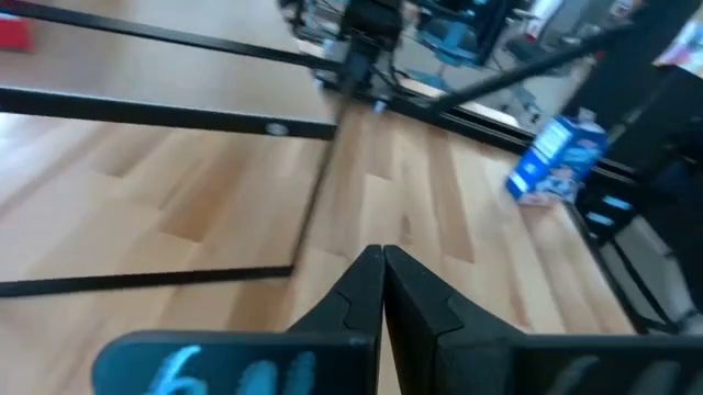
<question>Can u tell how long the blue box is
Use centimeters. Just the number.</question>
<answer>12.8</answer>
